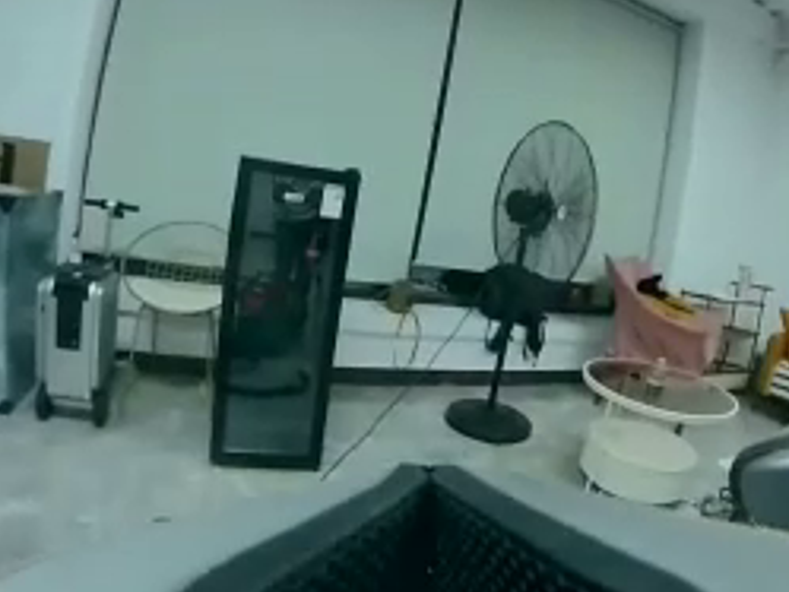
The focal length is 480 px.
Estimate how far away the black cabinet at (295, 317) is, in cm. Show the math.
True size ~ 38.9 cm
Opposite edges: (221, 307), (337, 324)
Apparent size = sqrt((337 - 221)**2 + (324 - 307)**2) = 117 px
Depth = focal length * true size / apparent size = 480 * 38.9 / 117 = 159.6 cm
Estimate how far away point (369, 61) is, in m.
2.583
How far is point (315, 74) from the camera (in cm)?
249.0
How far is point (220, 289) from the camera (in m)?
2.132
